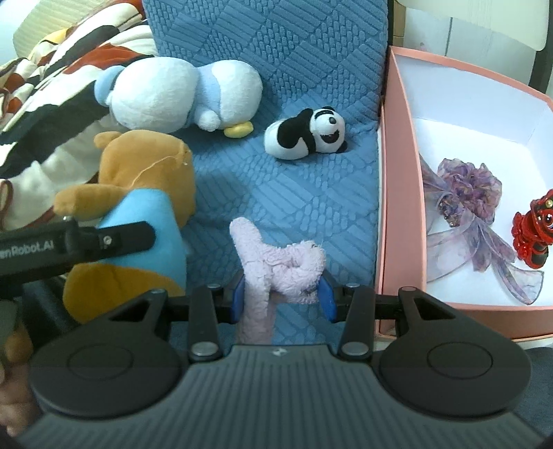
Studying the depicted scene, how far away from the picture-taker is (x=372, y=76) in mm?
273

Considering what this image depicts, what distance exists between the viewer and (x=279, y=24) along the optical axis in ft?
0.841

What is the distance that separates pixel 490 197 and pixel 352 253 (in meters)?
0.174

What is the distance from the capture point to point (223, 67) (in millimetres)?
295

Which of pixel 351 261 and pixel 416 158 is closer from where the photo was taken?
pixel 416 158

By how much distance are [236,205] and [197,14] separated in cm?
28.3

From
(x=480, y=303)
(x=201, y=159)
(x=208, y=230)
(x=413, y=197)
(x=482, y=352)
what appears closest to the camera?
(x=482, y=352)

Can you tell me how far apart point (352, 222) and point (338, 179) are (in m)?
0.059

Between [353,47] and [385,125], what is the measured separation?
108 millimetres

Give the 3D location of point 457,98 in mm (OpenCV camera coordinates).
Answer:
(257, -181, 283)

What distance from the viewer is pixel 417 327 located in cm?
6.3

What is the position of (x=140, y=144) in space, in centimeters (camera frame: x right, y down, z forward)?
(-11.4, -6.2, 17.7)

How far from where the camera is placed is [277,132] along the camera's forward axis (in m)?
0.278

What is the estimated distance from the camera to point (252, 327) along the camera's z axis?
0.113 metres

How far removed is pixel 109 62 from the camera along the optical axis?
306 mm

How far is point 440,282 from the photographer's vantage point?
0.213 m

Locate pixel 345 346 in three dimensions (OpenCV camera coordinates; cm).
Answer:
(1.6, 3.2, 6.0)

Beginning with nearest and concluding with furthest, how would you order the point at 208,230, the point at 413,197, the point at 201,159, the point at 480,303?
1. the point at 413,197
2. the point at 480,303
3. the point at 208,230
4. the point at 201,159

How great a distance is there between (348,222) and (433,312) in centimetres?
19.2

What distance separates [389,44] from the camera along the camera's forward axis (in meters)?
0.260

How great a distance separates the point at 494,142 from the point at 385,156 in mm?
237

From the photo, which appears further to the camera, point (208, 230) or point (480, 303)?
point (208, 230)

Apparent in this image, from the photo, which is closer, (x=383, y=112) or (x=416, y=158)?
(x=416, y=158)
